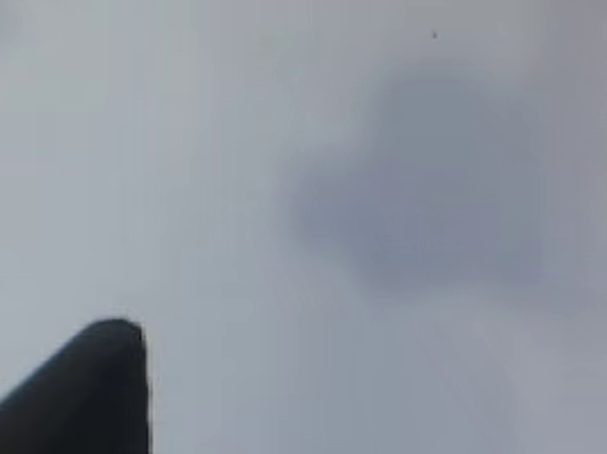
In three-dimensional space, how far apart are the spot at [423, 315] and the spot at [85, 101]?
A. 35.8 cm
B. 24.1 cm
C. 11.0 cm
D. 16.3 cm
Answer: C
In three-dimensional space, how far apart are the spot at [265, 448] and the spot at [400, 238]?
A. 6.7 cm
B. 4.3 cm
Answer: A
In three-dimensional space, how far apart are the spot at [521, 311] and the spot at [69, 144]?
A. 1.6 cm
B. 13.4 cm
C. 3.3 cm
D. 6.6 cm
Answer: B
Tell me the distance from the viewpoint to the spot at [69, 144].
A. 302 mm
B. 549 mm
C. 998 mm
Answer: A
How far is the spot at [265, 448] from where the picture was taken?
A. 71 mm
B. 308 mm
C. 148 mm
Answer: B
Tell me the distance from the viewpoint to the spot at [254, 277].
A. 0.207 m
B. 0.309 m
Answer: B
